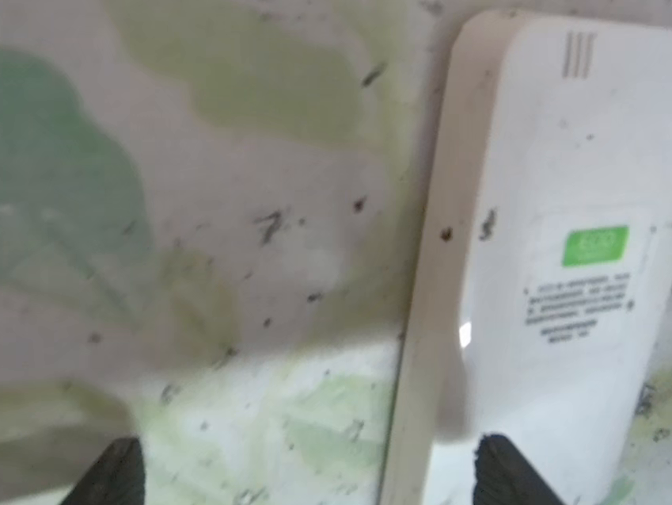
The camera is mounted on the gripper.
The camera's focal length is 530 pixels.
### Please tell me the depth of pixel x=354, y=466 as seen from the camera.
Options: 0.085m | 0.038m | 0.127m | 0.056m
0.127m

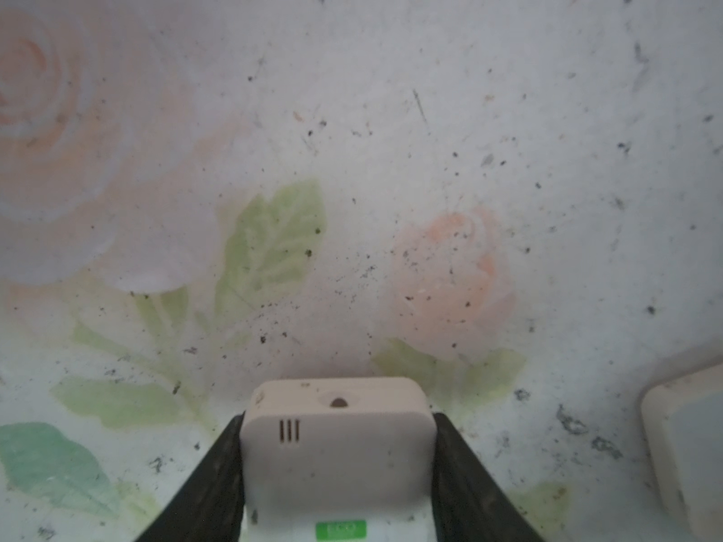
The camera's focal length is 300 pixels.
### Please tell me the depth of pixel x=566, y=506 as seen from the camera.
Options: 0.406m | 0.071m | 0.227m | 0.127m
0.127m

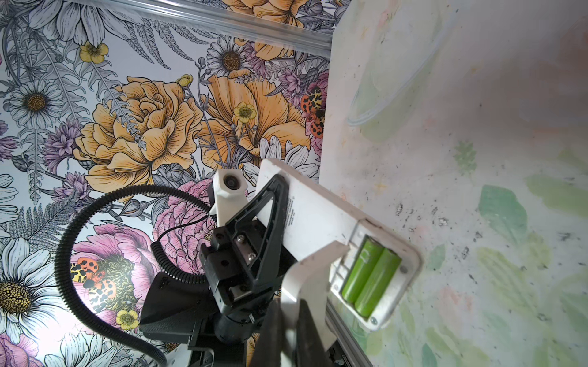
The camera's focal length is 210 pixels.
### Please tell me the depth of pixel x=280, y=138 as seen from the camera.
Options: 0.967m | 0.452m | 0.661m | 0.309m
0.661m

